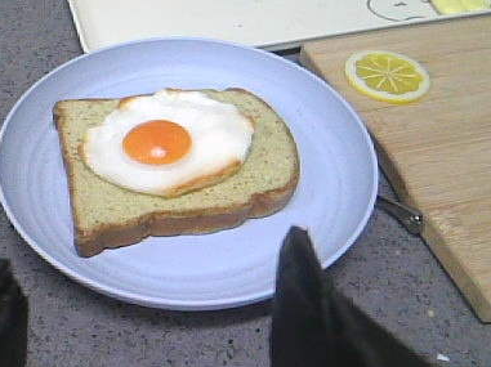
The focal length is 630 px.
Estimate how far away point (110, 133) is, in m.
0.39
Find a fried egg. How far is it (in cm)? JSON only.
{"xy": [170, 142], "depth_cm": 37.2}
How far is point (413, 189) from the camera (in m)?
0.37
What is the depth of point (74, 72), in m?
0.43
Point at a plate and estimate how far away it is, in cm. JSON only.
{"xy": [226, 268], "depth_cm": 34.9}
